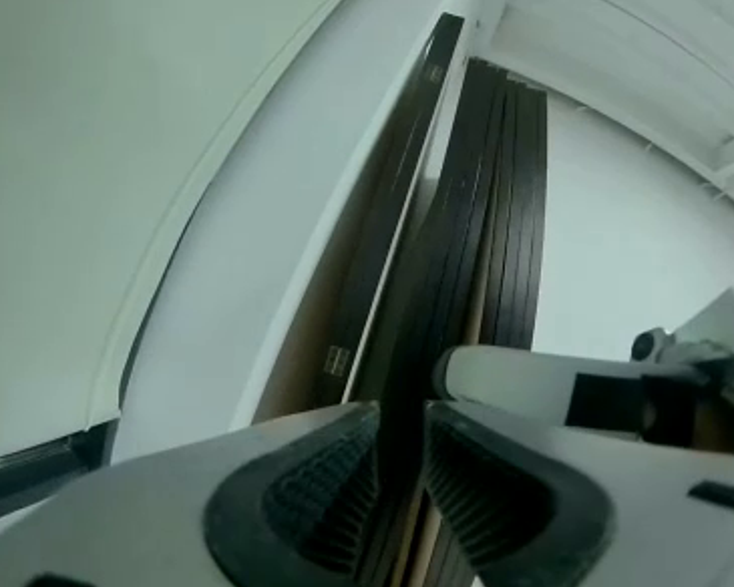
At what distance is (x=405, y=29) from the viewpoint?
0.540 m

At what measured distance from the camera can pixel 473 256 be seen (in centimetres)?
68.1

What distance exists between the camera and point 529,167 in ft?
2.243

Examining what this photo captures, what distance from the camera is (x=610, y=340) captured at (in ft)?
4.757

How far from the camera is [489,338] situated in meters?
0.670

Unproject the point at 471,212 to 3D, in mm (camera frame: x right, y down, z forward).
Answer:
(251, -194, 683)

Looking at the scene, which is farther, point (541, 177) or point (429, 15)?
point (541, 177)

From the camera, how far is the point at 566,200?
1504 millimetres

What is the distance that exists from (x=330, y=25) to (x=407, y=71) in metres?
0.222

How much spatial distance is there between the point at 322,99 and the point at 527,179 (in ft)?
1.779

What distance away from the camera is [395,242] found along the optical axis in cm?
61.2

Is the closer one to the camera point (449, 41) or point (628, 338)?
point (449, 41)

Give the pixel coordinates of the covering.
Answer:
(51, 137)

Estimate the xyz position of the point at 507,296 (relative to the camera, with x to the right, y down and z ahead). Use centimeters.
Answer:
(33.1, 1.3, 67.2)

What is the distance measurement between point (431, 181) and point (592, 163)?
5.309ft

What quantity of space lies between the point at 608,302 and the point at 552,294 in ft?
1.308

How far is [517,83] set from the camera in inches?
27.27
